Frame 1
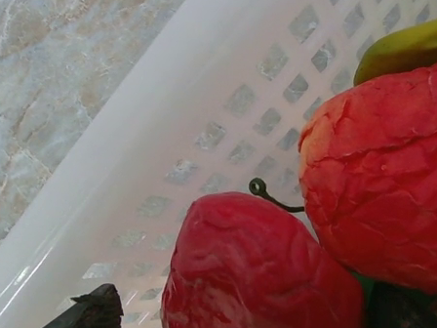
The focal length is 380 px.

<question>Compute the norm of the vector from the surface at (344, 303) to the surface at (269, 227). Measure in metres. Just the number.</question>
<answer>0.023</answer>
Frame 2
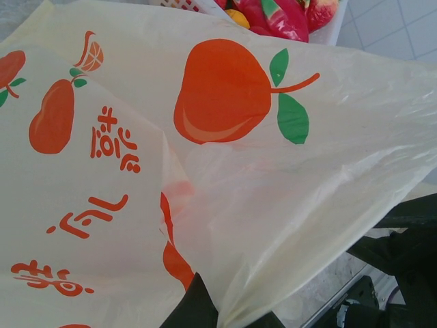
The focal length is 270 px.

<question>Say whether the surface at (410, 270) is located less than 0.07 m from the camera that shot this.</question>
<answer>no</answer>
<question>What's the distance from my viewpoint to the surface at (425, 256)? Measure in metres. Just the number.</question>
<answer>0.155</answer>
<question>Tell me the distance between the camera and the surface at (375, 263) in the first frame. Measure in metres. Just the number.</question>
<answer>0.073</answer>
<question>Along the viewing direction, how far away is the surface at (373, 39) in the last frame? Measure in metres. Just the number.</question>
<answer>0.596</answer>
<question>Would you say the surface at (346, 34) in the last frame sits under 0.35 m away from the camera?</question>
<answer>no</answer>
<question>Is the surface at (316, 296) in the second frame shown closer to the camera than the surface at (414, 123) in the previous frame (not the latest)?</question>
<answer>no</answer>
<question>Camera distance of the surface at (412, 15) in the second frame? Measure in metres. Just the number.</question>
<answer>0.534</answer>
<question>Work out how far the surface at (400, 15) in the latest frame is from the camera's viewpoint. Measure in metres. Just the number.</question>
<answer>0.548</answer>
